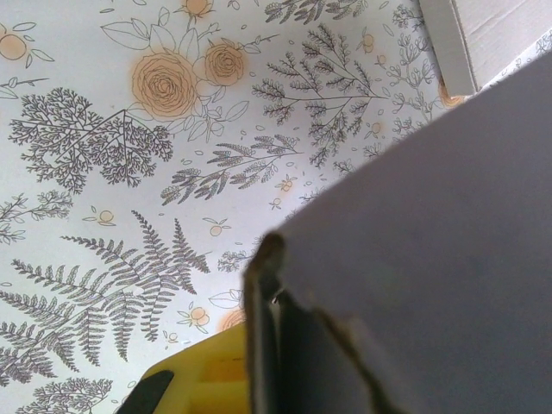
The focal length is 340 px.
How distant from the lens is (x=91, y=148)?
7.94 inches

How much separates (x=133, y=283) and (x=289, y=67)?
0.188 m

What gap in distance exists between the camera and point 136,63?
0.660ft

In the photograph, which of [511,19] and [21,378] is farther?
[511,19]

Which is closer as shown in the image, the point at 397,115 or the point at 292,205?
the point at 292,205

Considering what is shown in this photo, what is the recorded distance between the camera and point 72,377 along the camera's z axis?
22.9cm

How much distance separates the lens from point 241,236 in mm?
258

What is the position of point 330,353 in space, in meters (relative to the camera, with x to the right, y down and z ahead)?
(0.011, 0.031, 0.071)

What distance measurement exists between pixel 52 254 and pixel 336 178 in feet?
0.692

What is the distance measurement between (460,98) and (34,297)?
38.2 centimetres

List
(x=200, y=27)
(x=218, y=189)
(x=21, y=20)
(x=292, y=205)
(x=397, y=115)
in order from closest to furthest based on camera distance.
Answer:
(x=21, y=20), (x=200, y=27), (x=218, y=189), (x=292, y=205), (x=397, y=115)

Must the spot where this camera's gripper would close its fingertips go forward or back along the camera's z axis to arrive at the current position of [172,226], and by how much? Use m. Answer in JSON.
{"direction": "forward", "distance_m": 0.140}

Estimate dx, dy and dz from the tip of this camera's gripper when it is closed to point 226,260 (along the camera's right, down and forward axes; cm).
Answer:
(-4.2, 0.6, 16.4)

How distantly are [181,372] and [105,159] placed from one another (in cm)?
17.9

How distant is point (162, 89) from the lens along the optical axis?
21.0cm

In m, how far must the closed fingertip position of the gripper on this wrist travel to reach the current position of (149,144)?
0.166

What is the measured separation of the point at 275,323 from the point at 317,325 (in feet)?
0.034

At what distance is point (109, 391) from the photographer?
24.3cm

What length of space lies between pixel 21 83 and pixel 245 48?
132 mm

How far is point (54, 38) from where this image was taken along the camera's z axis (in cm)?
18.2

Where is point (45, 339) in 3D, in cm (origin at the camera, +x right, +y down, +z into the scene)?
(-15.2, 8.6, 21.6)

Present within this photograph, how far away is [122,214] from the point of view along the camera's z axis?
218 mm

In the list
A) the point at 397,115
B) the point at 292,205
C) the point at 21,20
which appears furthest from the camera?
the point at 397,115

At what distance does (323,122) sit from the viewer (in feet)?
0.870

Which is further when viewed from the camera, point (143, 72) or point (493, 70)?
point (493, 70)

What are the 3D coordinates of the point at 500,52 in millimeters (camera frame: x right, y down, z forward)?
(191, -134, 286)

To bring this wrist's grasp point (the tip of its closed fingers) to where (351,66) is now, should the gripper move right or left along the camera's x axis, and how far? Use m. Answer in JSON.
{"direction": "right", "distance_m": 0.055}
